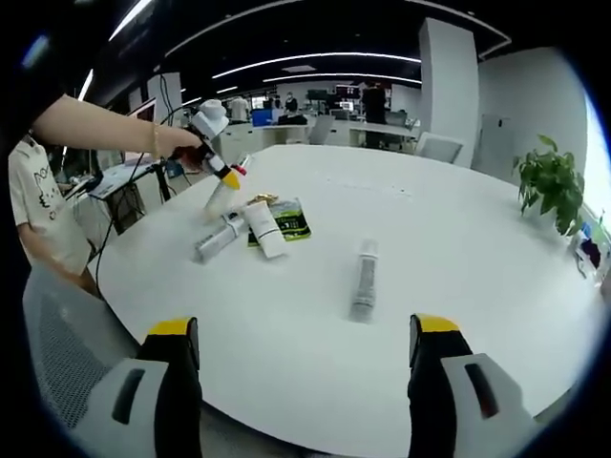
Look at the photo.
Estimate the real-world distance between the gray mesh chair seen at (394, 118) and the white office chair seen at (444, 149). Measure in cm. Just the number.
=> 298.0
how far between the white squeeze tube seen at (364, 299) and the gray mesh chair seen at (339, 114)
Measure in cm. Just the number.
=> 421.3
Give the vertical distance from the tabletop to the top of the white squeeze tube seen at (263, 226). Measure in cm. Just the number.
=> 3.3
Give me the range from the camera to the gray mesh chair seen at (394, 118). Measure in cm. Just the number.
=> 325.4
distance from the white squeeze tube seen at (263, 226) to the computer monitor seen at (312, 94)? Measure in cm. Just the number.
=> 573.8
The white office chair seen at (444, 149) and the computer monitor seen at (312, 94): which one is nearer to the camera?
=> white office chair
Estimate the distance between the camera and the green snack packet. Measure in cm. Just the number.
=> 43.2
